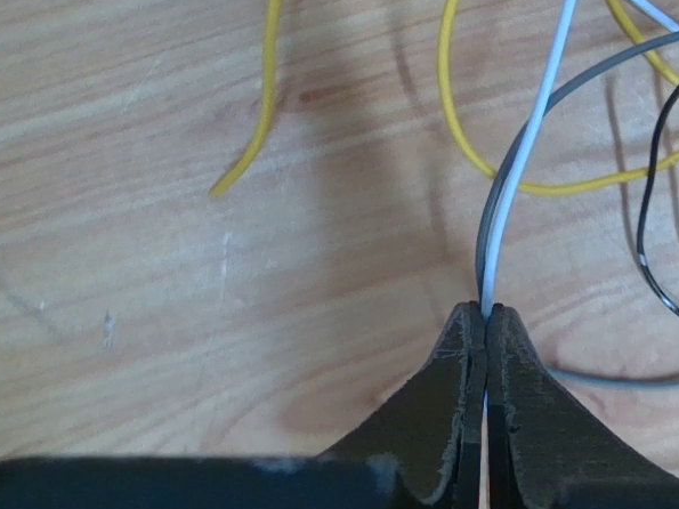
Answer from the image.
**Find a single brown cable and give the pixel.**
not visible

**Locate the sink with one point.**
sink not found

